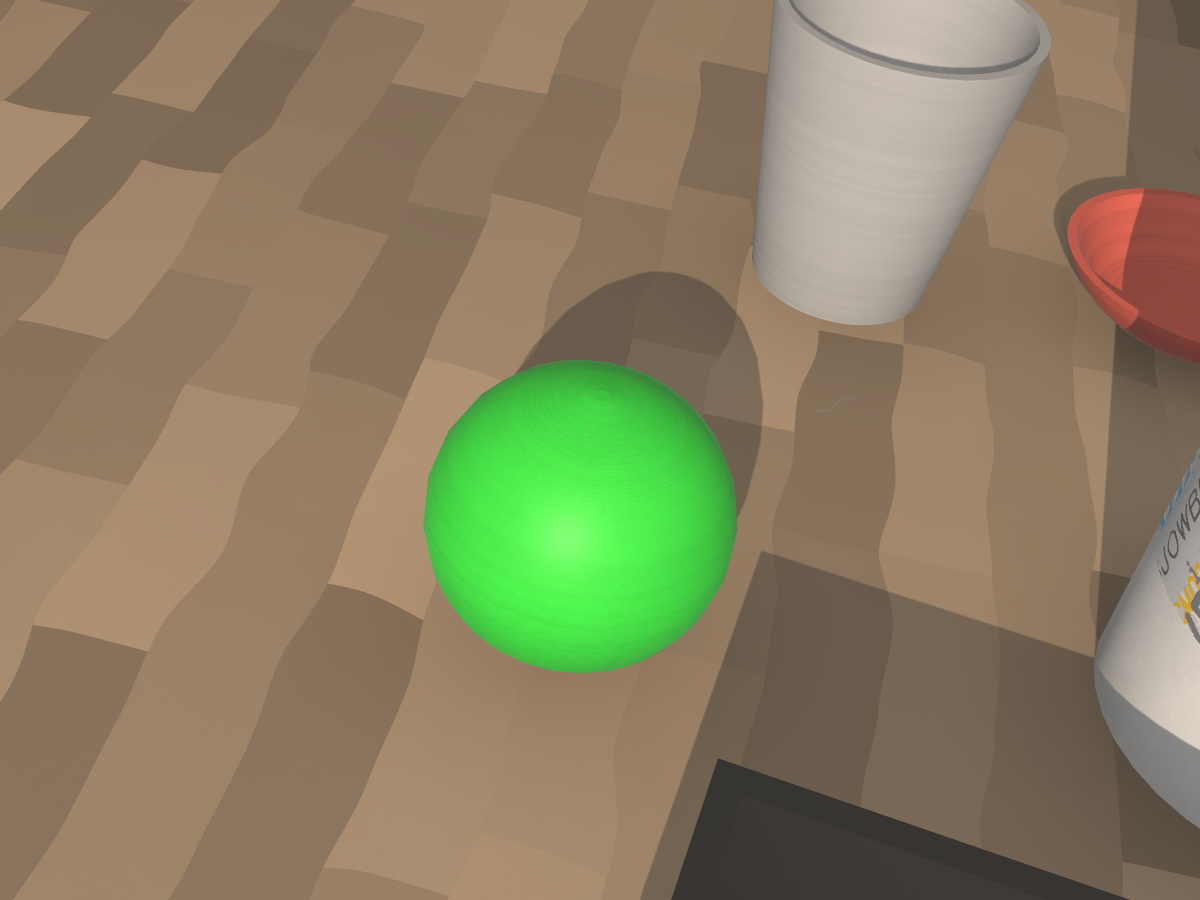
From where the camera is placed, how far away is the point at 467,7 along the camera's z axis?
1.899ft

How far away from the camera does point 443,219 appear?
1.550ft

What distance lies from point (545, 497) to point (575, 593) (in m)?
0.020

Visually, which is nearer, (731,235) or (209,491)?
(209,491)

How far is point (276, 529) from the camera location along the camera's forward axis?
36.6 centimetres

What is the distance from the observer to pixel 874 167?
41.8 cm

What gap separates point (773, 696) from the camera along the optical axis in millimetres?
349

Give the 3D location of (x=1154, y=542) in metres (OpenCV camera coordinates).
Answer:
(0.123, 0.021, 0.348)

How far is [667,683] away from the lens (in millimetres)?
348

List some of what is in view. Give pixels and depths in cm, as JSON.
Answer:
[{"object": "ball", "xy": [580, 516], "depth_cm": 30.2}]

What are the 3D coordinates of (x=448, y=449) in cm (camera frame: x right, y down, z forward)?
(-3.1, 0.0, 32.2)

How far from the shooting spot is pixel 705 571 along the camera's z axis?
0.317 m

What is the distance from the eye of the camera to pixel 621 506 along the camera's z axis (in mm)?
303

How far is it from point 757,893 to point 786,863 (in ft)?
0.037

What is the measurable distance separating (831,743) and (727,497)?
62 mm

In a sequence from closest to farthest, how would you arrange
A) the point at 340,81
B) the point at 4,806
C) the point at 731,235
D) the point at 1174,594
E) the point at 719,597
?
the point at 4,806, the point at 1174,594, the point at 719,597, the point at 731,235, the point at 340,81

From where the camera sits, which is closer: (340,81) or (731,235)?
(731,235)

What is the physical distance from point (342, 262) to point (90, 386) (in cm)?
8.6
